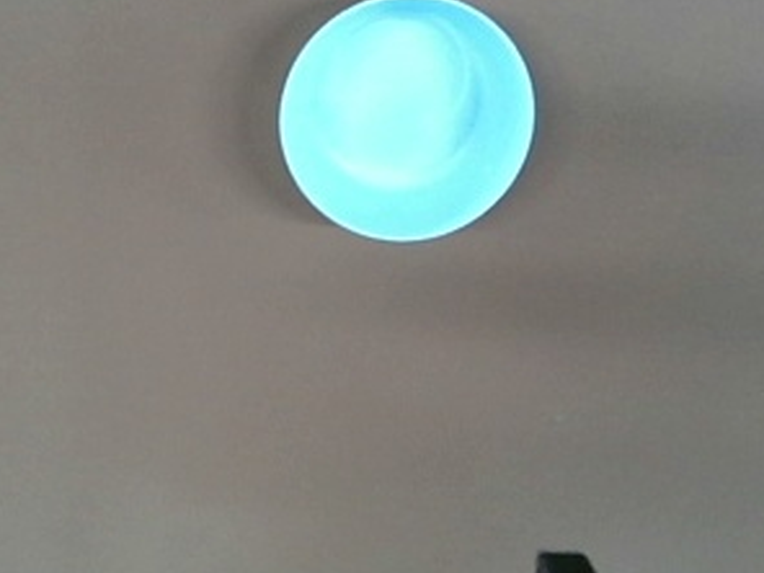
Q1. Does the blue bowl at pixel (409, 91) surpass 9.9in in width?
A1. No.

